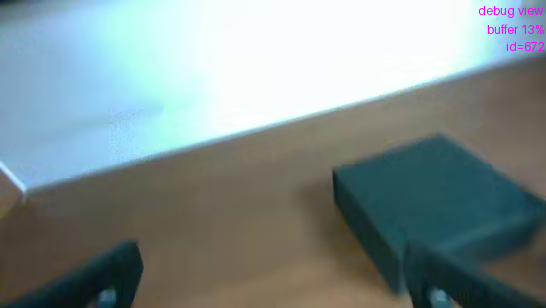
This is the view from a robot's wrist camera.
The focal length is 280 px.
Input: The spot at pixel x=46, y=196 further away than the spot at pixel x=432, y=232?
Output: Yes
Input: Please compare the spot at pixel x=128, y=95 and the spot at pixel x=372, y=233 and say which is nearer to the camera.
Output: spot at pixel x=372, y=233
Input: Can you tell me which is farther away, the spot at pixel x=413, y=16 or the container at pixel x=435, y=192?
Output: spot at pixel x=413, y=16
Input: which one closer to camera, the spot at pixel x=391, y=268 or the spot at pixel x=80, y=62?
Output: spot at pixel x=391, y=268
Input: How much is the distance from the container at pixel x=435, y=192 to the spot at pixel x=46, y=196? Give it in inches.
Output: 33
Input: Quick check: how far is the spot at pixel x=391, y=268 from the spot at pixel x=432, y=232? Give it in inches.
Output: 3
